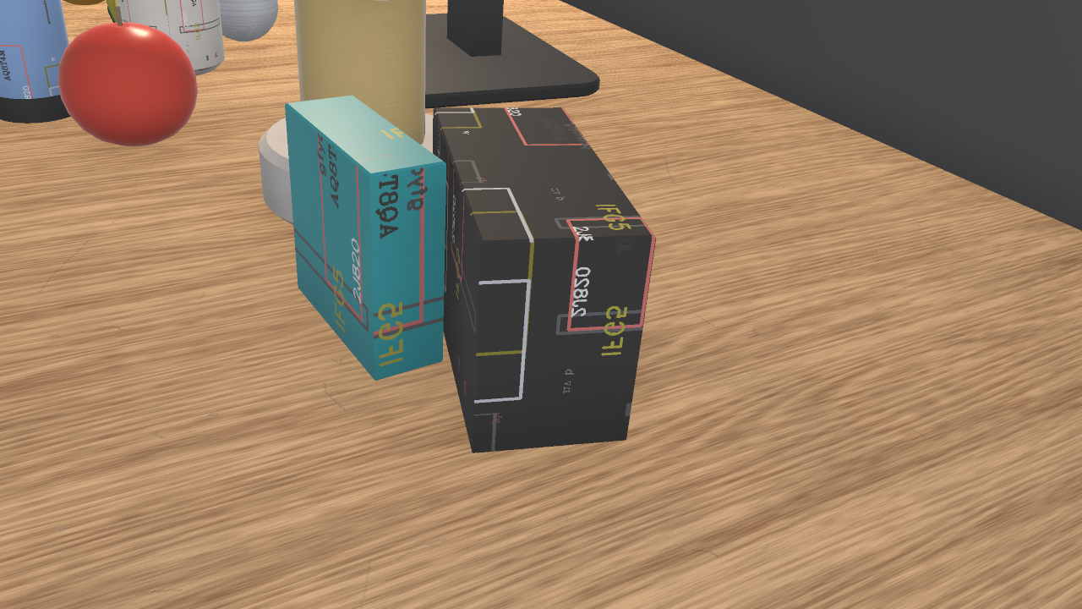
The depth of pixel (394, 279) minus the depth of the box located at (538, 280) comes out to 0.045m.
Pixel (446, 314) has a depth from the camera of 0.368m.
Between pixel (590, 282) and pixel (931, 192), the one that lies farther from the camera is pixel (931, 192).
Pixel (668, 85) lies at roughly 0.714m from the camera.
The depth offset of pixel (148, 56) relative to pixel (365, 414) is 0.166m.
